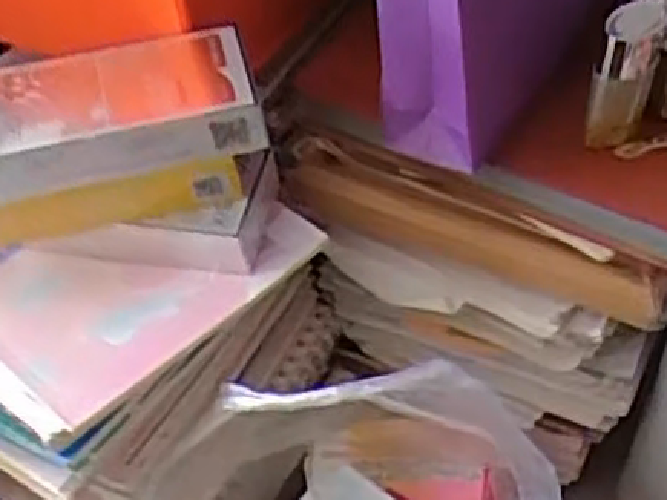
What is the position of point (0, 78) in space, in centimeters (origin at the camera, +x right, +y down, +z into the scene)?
(-16.7, -8.7, 59.7)

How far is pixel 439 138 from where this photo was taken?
0.576 meters

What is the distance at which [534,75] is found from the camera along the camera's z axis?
817mm

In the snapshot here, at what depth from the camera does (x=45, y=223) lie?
1.980ft

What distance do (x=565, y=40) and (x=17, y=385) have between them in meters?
0.438

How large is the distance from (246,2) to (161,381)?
0.959 feet

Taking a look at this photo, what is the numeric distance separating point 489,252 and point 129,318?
20.7 centimetres

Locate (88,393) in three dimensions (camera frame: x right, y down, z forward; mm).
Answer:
(-122, 74, 569)

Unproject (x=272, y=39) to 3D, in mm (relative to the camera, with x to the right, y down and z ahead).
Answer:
(-39, -145, 769)

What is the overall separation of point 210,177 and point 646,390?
0.321m

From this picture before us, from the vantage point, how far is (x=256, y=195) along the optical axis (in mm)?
614

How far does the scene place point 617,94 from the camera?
1.860ft

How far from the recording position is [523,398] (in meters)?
0.714

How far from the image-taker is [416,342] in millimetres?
739

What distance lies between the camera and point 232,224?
24.47 inches

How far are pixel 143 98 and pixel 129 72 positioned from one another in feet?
0.060

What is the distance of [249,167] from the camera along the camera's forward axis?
1.940 feet
